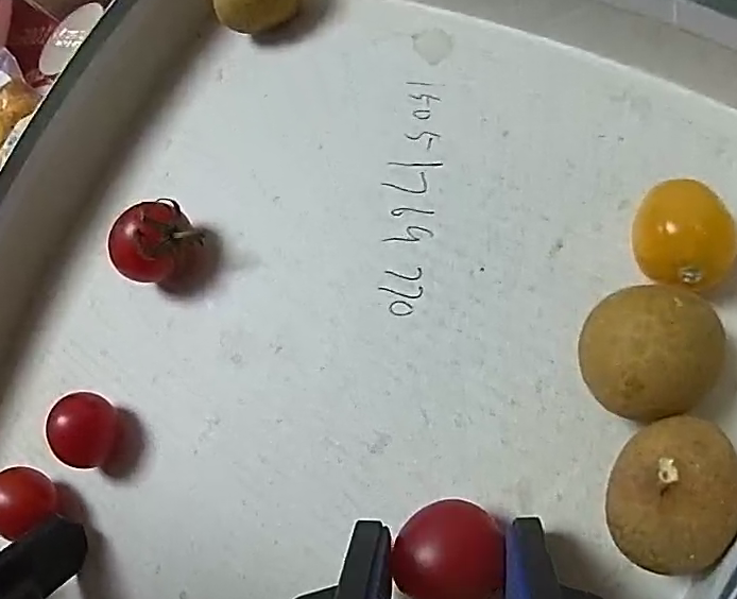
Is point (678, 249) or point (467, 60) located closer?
point (678, 249)

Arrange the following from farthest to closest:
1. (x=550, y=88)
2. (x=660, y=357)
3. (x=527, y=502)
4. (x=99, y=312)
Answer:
(x=99, y=312) → (x=550, y=88) → (x=527, y=502) → (x=660, y=357)

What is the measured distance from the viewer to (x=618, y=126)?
140 mm

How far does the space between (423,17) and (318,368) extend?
100 mm

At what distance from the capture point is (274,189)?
0.169 metres

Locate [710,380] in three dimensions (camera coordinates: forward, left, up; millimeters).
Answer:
(102, -59, -13)

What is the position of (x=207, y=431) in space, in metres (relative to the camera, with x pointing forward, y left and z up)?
(0.154, 0.040, -0.031)

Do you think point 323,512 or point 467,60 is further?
point 467,60

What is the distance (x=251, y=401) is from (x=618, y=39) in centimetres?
12.3

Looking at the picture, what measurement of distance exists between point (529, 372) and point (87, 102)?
0.155 meters

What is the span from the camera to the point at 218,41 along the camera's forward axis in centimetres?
19.9

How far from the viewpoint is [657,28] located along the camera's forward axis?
0.128 metres

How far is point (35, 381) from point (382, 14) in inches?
5.94

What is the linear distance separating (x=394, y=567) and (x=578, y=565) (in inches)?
1.44

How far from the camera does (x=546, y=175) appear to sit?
0.143 m

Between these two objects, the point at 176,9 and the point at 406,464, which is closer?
the point at 406,464

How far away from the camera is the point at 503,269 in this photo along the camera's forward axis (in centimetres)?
13.9

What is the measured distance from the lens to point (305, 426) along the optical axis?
145mm

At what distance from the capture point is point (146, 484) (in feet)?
0.517

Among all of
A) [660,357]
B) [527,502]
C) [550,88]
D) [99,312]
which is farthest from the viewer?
[99,312]

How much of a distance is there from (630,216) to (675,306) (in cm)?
3.5

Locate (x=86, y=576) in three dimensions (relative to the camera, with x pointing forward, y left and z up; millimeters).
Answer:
(157, 80, -73)

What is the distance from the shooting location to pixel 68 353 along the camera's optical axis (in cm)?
18.2
